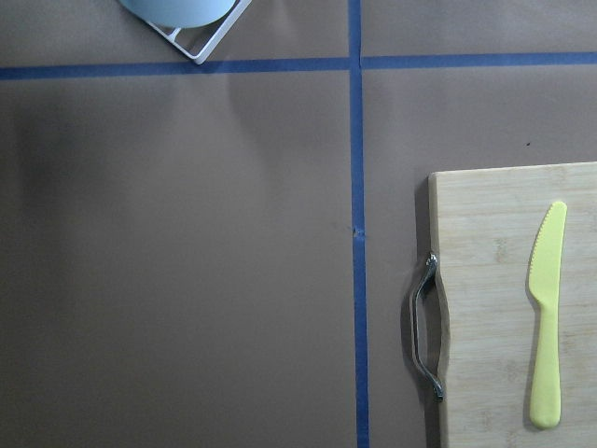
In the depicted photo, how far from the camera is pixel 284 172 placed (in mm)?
343

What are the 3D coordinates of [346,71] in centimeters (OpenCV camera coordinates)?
(3.7, -12.2, 34.2)

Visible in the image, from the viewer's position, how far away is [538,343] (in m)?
0.332

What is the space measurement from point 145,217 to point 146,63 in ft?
0.394

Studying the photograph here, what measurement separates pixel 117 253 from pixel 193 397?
0.425ft

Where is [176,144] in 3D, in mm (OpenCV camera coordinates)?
(-96, -65, 342)

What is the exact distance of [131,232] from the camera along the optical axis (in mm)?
343

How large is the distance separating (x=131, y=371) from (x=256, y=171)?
188mm

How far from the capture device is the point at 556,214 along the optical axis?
0.330 meters

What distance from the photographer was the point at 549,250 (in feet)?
1.083

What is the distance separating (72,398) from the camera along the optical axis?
13.55 inches

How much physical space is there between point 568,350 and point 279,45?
327mm

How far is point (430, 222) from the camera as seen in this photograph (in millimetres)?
341

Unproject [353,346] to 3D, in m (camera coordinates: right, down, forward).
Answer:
(0.043, 0.096, 0.346)

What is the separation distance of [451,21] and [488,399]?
0.972ft

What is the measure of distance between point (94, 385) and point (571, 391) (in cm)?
37.4

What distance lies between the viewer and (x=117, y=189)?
342 mm

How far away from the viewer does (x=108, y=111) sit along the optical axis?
1.118 feet
